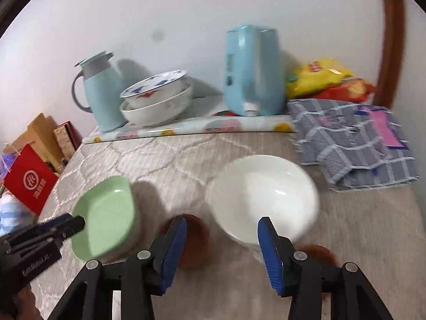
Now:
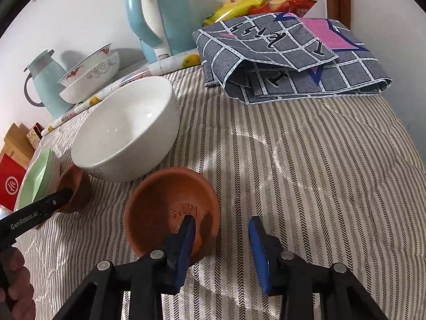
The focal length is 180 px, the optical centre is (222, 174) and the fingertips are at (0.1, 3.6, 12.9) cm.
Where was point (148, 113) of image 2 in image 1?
[276, 189]
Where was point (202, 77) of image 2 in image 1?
[292, 148]
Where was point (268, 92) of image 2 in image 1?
[347, 183]
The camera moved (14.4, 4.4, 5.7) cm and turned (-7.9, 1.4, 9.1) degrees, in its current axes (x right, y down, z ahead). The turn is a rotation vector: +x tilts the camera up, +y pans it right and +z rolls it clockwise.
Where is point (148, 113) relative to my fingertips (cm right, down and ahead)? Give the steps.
Match in image 1: (276, 189)
Lens distortion: large, but it has little effect on this depth
With the camera's turn undone = (276, 189) rotated by (7.9, -1.4, -9.1) degrees = (271, 156)
Parallax in x = 271 - 148 = 123 px
Pixels from centre = 271 - 222 = 49 px
Depth = (focal length * move right - pixels from centre * move ahead) / parallax = (180 * 14.4 - 49 * 5.7) / 123 = (2592 - 279.3) / 123 = 2312.7 / 123 = 18.8 cm
Right of the camera ~ -8.6 cm
Down from the camera ~ -7.1 cm
Offset = (right, down, depth) - fingertips = (-8.6, -7.1, 18.8) - (0.1, 3.6, 12.9) = (-8.7, -10.7, 5.9) cm
Between the fingers? no
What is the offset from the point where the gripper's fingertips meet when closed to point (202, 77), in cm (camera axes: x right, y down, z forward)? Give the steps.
Match in image 1: (292, 148)
Lens distortion: too large to triangulate
Estimated depth ~ 25.4 cm
Right of the camera ~ -3.1 cm
Down from the camera ~ -15.4 cm
Offset = (right, down, depth) - fingertips = (-3.1, -15.4, 25.4) - (0.1, 3.6, 12.9) = (-3.2, -19.0, 12.5) cm
Between the fingers? no
